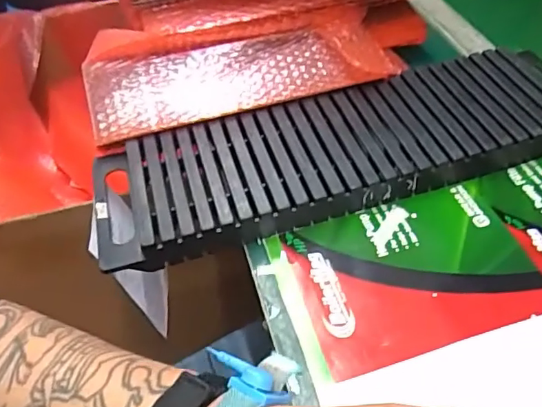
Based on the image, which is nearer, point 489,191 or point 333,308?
point 333,308

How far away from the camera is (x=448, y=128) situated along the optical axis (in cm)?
46.2

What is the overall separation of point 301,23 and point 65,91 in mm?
746

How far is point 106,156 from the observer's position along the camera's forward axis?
493 millimetres

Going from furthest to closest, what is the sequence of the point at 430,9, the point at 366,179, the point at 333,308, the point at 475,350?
1. the point at 430,9
2. the point at 366,179
3. the point at 333,308
4. the point at 475,350

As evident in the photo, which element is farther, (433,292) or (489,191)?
(489,191)

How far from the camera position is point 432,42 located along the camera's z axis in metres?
0.64

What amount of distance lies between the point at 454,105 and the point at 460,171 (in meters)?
0.07

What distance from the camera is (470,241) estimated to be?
41.2 centimetres

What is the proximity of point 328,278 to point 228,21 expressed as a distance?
0.903 ft

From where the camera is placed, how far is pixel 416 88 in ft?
1.68

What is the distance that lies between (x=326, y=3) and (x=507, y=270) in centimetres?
31.2

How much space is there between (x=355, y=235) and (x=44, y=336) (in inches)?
9.40

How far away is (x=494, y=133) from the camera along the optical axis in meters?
0.45

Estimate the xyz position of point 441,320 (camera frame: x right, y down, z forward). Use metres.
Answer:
(0.122, 0.084, 0.366)

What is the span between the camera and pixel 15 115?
97.7cm

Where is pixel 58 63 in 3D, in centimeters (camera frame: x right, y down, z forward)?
(-44.1, -29.2, 109.9)

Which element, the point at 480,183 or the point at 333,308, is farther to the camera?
the point at 480,183

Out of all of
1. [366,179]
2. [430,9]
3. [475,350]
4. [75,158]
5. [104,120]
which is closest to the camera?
[475,350]

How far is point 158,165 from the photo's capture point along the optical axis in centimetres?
47.2

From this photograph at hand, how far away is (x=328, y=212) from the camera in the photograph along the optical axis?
43.5cm

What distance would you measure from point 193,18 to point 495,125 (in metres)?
0.30

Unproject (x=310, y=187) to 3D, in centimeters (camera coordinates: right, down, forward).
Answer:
(3.3, -1.3, 42.7)
